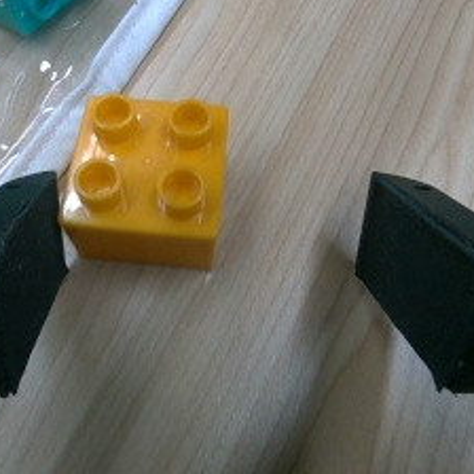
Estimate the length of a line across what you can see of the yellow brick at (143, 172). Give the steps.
True size: about 3.5 cm
Endpoints: (135, 260), (150, 100)
Size in pixels = sqrt((150 - 135)^2 + (260 - 100)^2) = 161 px
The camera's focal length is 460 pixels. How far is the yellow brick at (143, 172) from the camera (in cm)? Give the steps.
Distance from the camera = focal length * true size / size in pixels = 460 * 3.5 / 161 = 10.0 cm
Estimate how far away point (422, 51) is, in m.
0.13
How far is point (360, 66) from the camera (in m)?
0.13
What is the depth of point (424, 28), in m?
0.14
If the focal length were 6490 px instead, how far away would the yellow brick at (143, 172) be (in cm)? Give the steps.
Distance from the camera = focal length * true size / size in pixels = 6490 * 3.5 / 161 = 141.1 cm
